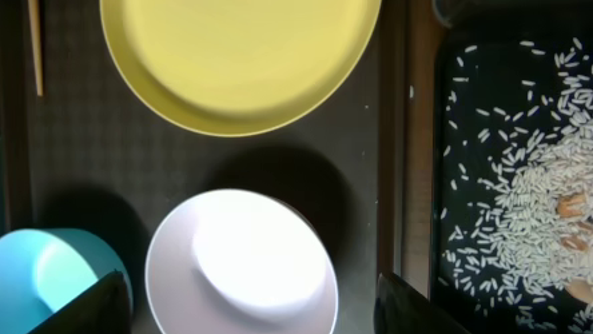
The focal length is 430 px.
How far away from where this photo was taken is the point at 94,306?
0.253 ft

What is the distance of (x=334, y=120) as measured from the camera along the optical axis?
0.277 m

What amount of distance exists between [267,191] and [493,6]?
17.2 cm

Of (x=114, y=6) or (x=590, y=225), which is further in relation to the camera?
(x=114, y=6)

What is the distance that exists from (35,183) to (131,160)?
93mm

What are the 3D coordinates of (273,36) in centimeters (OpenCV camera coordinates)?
(-1.5, -8.4, 27.7)

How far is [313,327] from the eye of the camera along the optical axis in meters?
0.270

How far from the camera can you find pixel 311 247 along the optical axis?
28.7cm

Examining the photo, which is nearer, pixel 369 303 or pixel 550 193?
pixel 550 193

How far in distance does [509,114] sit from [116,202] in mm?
268

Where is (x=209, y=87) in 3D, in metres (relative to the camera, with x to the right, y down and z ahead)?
(-0.060, -0.054, 0.289)

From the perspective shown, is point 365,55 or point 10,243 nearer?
point 365,55

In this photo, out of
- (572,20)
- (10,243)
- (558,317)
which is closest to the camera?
(572,20)

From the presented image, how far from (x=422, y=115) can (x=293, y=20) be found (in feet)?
0.324

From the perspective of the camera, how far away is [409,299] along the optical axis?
0.083 metres

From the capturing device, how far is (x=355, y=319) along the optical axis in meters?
0.290

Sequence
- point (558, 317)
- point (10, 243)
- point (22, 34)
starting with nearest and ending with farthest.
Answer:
point (558, 317) → point (10, 243) → point (22, 34)

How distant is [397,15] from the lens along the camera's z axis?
26.2 cm

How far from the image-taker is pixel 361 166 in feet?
0.910

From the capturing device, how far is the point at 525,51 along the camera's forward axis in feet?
0.830

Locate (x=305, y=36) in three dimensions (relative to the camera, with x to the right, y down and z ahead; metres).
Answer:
(0.005, -0.082, 0.272)

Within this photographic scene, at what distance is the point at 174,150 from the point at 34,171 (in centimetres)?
12.8

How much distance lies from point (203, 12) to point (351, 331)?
23.3 cm
